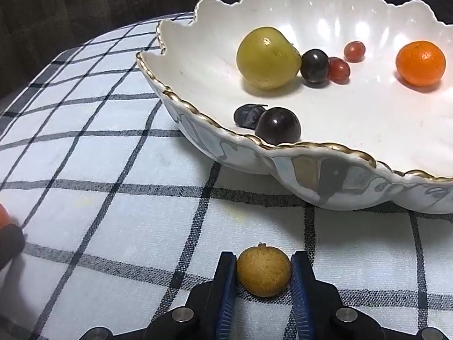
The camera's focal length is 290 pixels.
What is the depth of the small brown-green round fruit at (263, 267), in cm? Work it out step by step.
Actual size ≈ 2.3 cm
Edges: (263, 243), (263, 297)
Apparent size = 297 - 243 = 54 px
Depth = focal length · actual size / apparent size = 290 · 2.3 / 54 = 12.4 cm
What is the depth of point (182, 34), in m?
0.20
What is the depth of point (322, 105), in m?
0.21
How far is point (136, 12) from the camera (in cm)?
44.8
